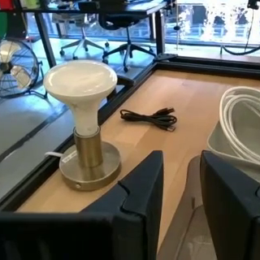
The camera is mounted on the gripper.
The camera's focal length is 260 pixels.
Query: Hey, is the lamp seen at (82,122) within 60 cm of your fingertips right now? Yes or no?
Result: yes
